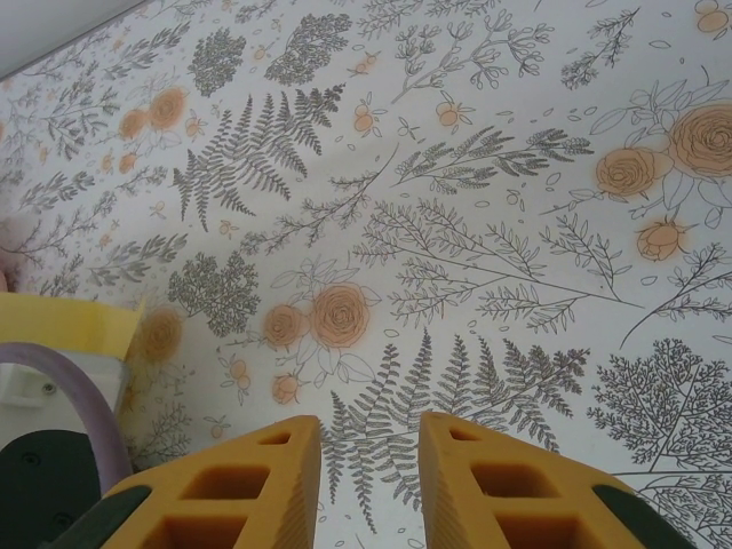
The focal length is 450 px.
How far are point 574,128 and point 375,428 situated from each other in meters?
0.199

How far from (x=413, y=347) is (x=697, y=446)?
0.447 ft

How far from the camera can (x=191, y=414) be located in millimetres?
305

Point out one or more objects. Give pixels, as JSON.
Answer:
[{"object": "sheet", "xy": [69, 326]}]

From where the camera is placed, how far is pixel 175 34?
403mm

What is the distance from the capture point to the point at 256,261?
0.311 meters

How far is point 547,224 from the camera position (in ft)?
0.787

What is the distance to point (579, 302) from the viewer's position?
226 millimetres

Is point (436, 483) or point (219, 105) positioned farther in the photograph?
point (219, 105)

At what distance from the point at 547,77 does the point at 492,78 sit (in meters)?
0.031

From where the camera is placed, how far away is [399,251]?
0.270 meters

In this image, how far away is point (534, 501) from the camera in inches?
2.38

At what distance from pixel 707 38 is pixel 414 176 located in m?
0.164

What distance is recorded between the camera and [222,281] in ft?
1.047

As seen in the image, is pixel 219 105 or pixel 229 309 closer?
pixel 229 309

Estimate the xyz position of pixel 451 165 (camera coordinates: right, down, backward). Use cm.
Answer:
(5.0, -6.5, -26.9)

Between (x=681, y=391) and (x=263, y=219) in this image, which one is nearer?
(x=681, y=391)

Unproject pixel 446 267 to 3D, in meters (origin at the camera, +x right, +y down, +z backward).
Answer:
(0.045, -0.004, -0.257)
